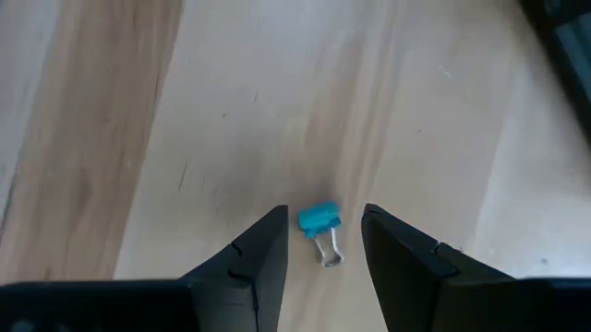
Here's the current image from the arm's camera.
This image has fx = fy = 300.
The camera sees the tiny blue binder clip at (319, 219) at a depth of 11 cm.
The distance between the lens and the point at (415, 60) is 12 cm.
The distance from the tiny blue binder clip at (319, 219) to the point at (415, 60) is 7 cm.
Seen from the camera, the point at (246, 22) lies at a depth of 11 cm.
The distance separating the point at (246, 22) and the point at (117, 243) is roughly 10 cm.
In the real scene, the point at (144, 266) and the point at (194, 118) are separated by 6 cm, point to point.
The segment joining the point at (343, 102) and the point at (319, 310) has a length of 8 cm.
